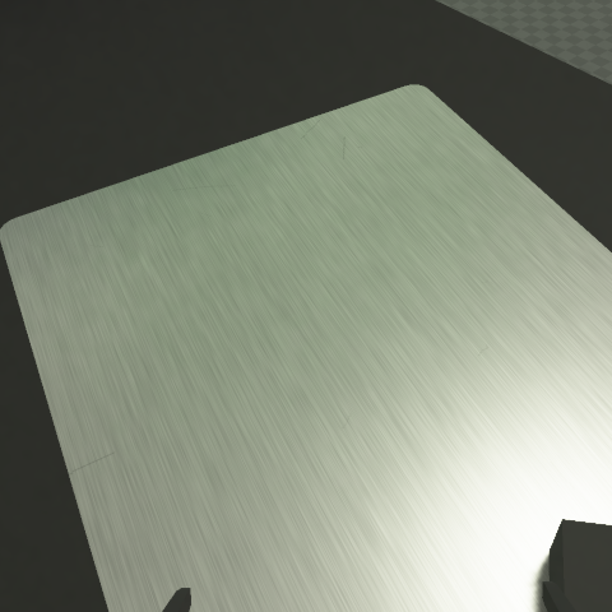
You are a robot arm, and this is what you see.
The arm's lateral step to align the jaws with the surface at (316, 585) is 0.7 inches left.
Measured against the claw, the surface at (72, 587) lies left.
Seen from the gripper's frame, the fingertips reach the surface at (404, 231) by moving 0.9 inches right, 2.6 inches up and 9.8 inches forward.
Moving straight along its axis, the tool tip reaches the level of the surface at (72, 587) after 4.6 inches.
The approach-axis offset between the TCP and the surface at (316, 585) is 4.4 inches.
